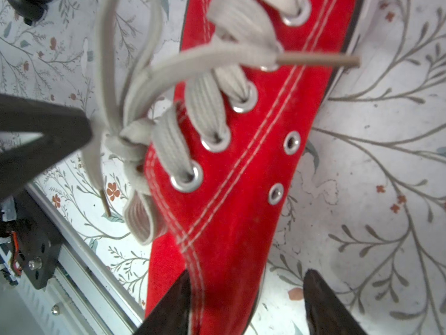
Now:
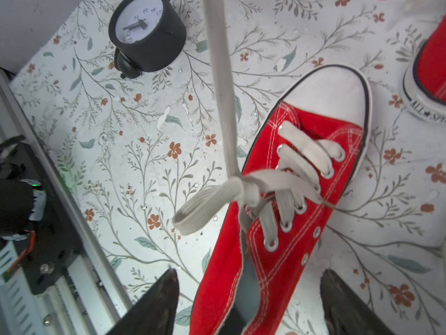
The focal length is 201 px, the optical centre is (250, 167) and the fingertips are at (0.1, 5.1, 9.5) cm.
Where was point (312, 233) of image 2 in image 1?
[280, 145]
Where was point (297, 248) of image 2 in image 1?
[249, 176]
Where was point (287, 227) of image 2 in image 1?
[219, 142]
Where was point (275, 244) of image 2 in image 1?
[195, 177]
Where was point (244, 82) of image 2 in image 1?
out of view
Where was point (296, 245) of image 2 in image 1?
[244, 172]
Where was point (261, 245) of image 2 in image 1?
[166, 184]
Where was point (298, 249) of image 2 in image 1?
[252, 178]
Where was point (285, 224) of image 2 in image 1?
[212, 138]
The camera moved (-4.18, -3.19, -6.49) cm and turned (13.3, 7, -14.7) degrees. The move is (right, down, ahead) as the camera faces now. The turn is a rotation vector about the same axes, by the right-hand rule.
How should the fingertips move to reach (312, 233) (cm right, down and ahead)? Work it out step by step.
Same point in image 1: (280, 145)
Lens distortion: small
Corrected for the turn = (280, 145) rotated by (-13.3, -7, 14.7) degrees = (254, 197)
Shift in x = 254 - 312 = -58 px
Pixels from centre = 254 - 250 = 4 px
Depth = (focal length · move right - pixels from centre · move ahead) / shift = (201 · (-4.18) - 4 · (-6.49)) / (-58) = (-840.18 - (-25.96)) / (-58) = -814.22 / (-58) = 14.0 cm
Right of the camera ≈ 4.3 cm
Down from the camera ≈ 4.3 cm
From the fingertips = (right, down, depth) - fingertips = (4.3, 4.3, 14.0) - (0.1, 5.1, 9.5) = (4.2, -0.8, 4.5) cm
Is that point where the fingertips would close? no
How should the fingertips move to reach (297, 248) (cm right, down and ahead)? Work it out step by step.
Same point in image 1: (249, 176)
Lens distortion: small
Corrected for the turn = (249, 176) rotated by (-13.3, -7, 14.7) degrees = (215, 220)
Shift in x = 215 - 297 = -82 px
Pixels from centre = 215 - 250 = -35 px
Depth = (focal length · move right - pixels from centre · move ahead) / shift = (201 · (-4.18) - (-35) · (-6.49)) / (-82) = (-840.18 - 227.15) / (-82) = -1067.33 / (-82) = 13.0 cm
Right of the camera ≈ 3.1 cm
Down from the camera ≈ 4.9 cm
From the fingertips = (right, down, depth) - fingertips = (3.1, 4.9, 13.0) - (0.1, 5.1, 9.5) = (3.0, -0.2, 3.5) cm
Is that point where the fingertips would close? no
